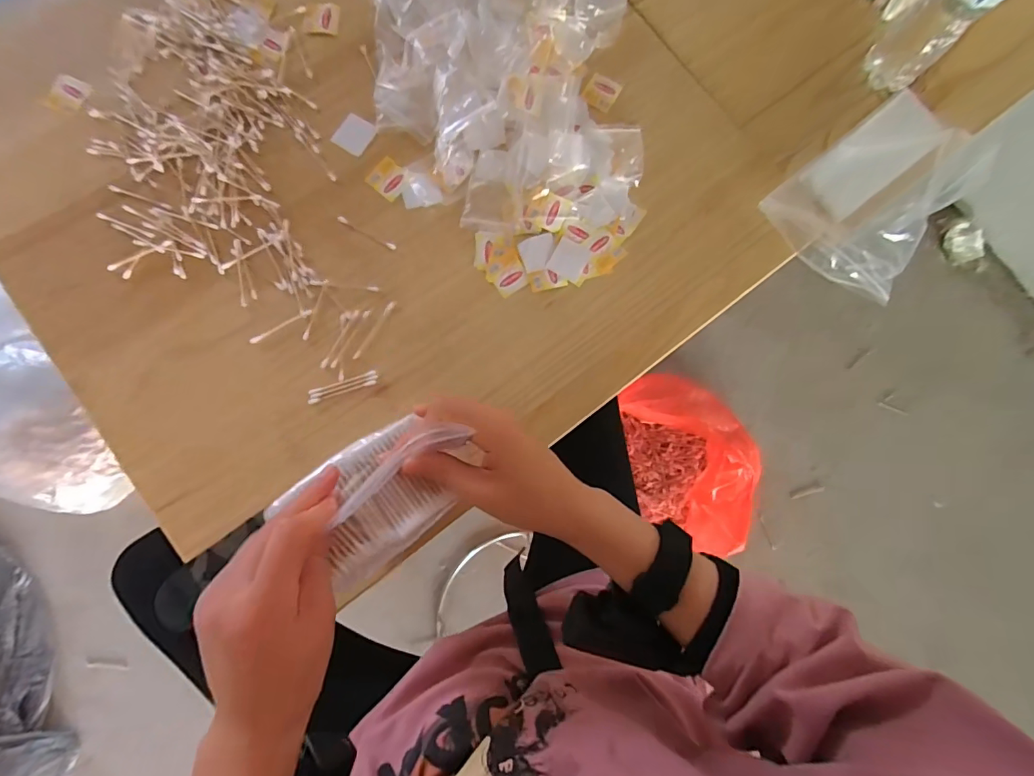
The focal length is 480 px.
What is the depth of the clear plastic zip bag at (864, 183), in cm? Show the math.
Endpoints: (931, 112), (809, 267)
Physical span ≈ 24.0 cm
Apparent span = √((931 − 809)² + (267 − 112)²) = 197 px
Depth = focal length × physical span / apparent span = 480 × 24.0 / 197 = 58.5 cm
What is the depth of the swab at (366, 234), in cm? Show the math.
Endpoints: (336, 218), (397, 250)
Physical span ≈ 7.6 cm
Apparent span = √((397 − 336)² + (250 − 218)²) = 69 px
Depth = focal length × physical span / apparent span = 480 × 7.6 / 69 = 52.9 cm
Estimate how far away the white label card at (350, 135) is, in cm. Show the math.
Endpoints: (364, 119), (343, 150)
Physical span ≈ 4.3 cm
Apparent span = √((364 − 343)² + (150 − 119)²) = 37 px
Depth = focal length × physical span / apparent span = 480 × 4.3 / 37 = 55.8 cm
